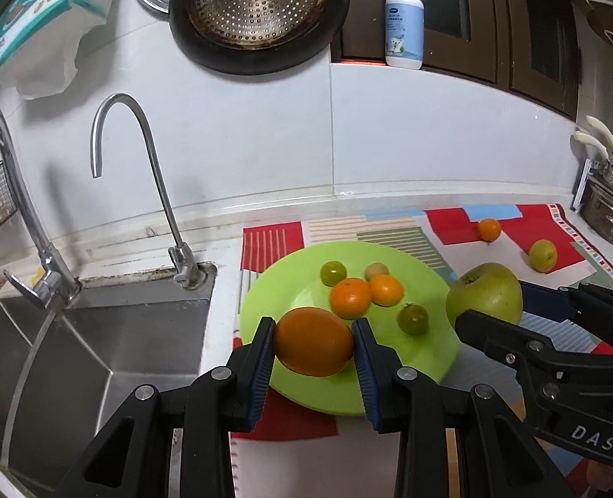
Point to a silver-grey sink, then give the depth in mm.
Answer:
(103, 352), 255 mm

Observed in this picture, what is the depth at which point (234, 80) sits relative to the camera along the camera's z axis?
291mm

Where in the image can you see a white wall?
(402, 138)

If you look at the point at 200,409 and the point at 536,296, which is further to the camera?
the point at 536,296

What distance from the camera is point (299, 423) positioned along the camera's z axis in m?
0.17

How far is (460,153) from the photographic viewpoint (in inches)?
15.21

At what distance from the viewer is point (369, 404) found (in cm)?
7.5

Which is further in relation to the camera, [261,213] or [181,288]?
[261,213]

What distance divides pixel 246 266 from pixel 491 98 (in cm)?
49.6

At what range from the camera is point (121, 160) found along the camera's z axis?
323mm

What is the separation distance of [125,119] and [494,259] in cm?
59.1

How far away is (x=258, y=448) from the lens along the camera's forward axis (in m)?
0.15

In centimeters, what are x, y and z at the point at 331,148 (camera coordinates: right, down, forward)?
(3.6, -14.8, 36.7)

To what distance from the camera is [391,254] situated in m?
0.32

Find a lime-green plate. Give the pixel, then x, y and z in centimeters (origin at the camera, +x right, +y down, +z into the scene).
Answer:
[274, 292], at (-3.5, 4.8, 28.3)

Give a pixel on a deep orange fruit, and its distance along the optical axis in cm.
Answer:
(315,341), 10.3 cm

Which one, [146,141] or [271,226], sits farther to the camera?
[271,226]

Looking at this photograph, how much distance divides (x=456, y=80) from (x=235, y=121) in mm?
350

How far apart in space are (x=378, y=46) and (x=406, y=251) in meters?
0.34

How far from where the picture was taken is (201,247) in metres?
0.40

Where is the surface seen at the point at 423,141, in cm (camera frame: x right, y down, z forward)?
(18.9, -17.6, 37.2)
